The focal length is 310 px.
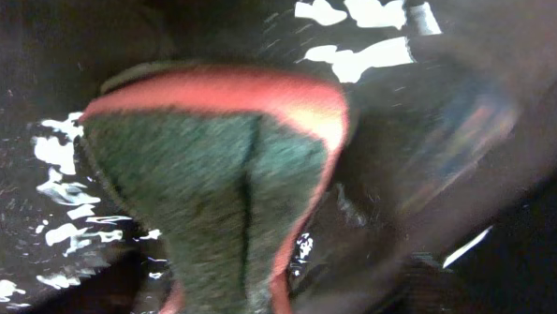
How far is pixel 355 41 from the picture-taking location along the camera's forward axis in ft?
0.237

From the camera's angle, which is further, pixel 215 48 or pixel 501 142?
pixel 501 142

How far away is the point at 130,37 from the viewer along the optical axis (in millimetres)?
65

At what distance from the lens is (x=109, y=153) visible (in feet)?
0.234

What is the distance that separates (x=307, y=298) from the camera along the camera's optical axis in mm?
110

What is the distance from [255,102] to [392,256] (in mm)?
75

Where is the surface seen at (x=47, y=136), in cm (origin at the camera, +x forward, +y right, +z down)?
(7.2, -5.5, -0.5)

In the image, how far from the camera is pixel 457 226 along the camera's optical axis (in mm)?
103

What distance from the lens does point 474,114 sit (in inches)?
3.34

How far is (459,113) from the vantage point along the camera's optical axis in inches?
3.31

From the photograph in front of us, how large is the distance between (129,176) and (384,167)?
0.069 meters

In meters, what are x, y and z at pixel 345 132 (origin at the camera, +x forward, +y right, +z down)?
(0.083, 0.018, -0.007)

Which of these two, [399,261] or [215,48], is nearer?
[215,48]

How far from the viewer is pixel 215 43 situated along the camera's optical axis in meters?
0.068

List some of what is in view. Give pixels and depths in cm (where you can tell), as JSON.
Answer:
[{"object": "wet black tray", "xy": [60, 45], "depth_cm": 6.4}, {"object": "sponge", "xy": [200, 204]}]

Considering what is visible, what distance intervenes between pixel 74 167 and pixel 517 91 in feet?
0.392

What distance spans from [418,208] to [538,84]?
1.86 inches

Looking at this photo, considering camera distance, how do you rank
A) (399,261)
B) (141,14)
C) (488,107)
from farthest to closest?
(399,261), (488,107), (141,14)
